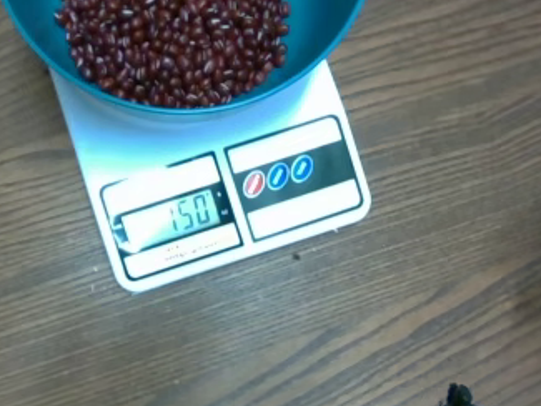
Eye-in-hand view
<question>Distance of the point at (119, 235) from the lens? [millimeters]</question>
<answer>approx. 291 mm</answer>
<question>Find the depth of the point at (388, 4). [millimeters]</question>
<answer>approx. 361 mm</answer>
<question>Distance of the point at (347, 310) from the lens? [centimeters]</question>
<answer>approx. 32.5 cm</answer>
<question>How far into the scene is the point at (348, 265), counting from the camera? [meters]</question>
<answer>approx. 0.330 m</answer>
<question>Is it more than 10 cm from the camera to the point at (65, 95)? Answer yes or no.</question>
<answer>yes</answer>
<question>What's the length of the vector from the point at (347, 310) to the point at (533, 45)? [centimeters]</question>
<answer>approx. 20.5 cm</answer>
